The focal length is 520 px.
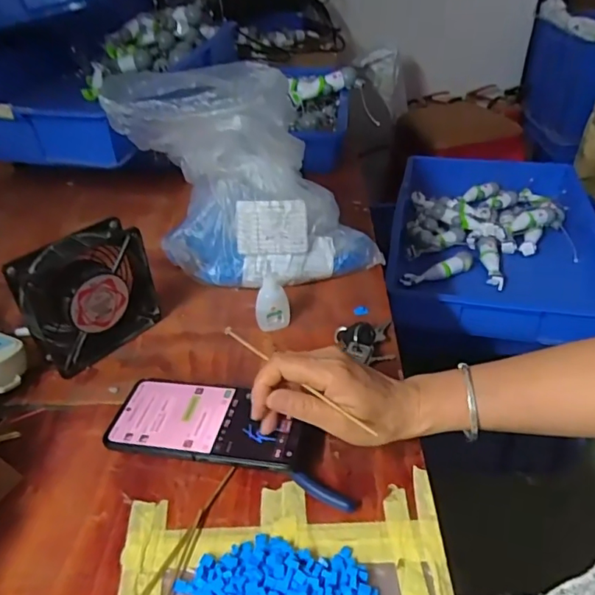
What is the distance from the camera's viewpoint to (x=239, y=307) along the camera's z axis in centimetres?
61.0

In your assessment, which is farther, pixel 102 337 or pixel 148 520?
pixel 102 337

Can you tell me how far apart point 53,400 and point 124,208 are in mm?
388

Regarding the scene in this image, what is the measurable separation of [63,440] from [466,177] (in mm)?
1105

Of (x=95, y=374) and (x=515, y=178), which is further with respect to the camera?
(x=515, y=178)

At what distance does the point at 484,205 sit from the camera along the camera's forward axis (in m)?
1.159

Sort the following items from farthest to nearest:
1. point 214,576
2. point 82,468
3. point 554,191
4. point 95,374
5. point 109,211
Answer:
point 554,191 > point 109,211 > point 95,374 > point 82,468 > point 214,576

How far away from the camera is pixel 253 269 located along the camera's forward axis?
0.609 metres

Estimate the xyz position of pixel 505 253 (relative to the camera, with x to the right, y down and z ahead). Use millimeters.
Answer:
(422, -89, 1049)

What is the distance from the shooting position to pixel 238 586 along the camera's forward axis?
343mm

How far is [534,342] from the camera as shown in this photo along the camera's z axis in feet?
2.820

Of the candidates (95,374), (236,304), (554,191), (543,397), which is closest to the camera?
(543,397)

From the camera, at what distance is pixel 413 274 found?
998mm

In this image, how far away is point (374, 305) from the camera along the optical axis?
593 mm

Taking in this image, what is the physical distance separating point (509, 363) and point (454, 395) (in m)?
0.054

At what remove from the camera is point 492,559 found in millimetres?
1133

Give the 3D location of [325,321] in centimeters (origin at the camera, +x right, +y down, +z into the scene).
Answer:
(3.2, 2.7, 58.1)

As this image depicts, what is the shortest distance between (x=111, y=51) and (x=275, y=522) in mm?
1107

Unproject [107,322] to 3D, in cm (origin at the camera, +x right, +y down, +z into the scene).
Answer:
(-19.9, 2.6, 53.9)

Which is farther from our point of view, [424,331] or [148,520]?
[424,331]

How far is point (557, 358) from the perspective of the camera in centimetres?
39.9

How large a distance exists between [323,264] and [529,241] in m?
0.620

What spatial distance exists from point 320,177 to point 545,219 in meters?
0.516
